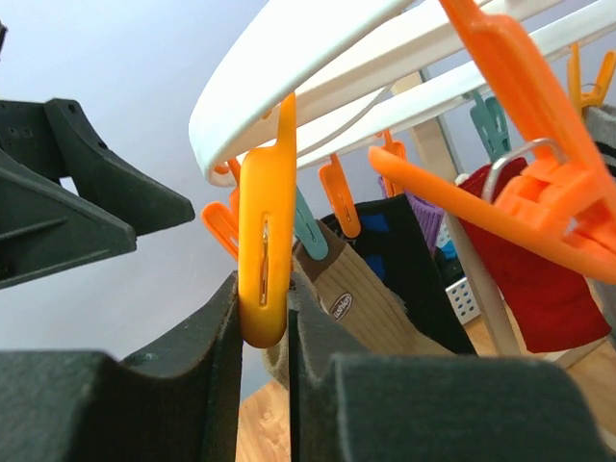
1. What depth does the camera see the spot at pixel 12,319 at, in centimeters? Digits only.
61.9
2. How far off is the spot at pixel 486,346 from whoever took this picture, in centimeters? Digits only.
60.6
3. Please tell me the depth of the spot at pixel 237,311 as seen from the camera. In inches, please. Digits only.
4.5
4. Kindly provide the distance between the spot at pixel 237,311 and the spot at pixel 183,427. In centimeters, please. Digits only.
5.9
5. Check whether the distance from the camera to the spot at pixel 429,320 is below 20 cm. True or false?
False.
